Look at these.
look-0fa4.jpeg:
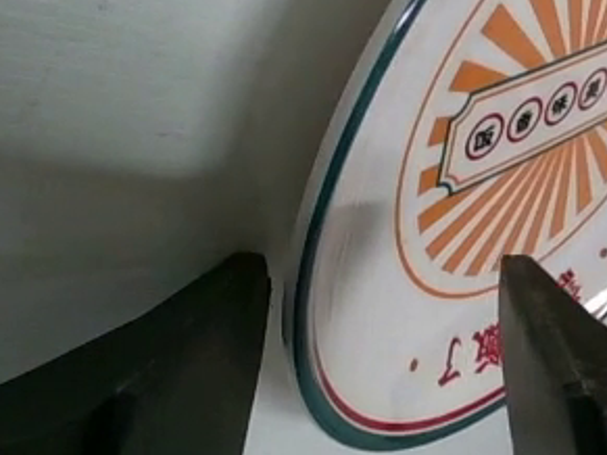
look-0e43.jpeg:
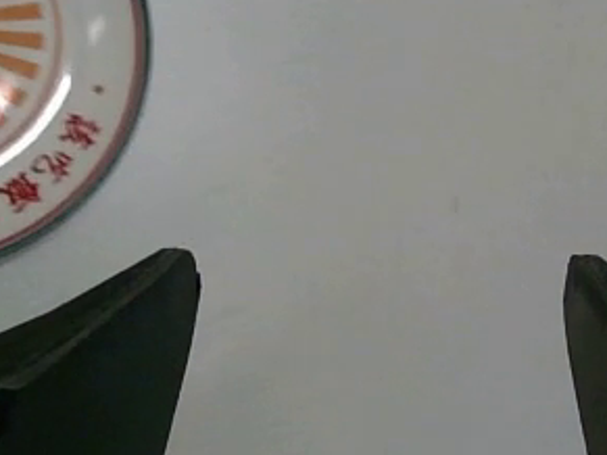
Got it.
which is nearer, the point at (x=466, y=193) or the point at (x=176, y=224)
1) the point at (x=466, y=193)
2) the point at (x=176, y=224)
2
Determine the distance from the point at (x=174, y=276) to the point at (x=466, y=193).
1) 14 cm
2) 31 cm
2
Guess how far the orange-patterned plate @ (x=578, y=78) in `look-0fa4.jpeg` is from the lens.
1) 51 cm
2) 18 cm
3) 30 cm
2
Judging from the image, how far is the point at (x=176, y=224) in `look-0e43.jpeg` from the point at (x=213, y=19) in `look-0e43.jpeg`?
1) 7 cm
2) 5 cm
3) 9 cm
3
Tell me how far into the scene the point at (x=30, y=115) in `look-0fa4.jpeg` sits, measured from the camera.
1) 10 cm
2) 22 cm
1
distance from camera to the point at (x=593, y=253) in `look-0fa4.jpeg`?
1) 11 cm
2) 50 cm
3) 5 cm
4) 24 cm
4
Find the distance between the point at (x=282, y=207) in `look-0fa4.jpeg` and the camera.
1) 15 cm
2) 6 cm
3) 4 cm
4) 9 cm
1
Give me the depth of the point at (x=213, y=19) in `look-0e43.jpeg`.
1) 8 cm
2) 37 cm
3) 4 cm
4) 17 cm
2
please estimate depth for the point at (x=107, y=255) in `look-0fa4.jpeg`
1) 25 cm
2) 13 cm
2
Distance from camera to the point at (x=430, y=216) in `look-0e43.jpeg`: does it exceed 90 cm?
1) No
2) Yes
1
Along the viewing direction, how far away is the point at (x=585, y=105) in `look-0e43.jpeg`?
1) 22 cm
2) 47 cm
2
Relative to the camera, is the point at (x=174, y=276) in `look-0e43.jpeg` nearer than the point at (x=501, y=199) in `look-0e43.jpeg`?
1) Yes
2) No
1
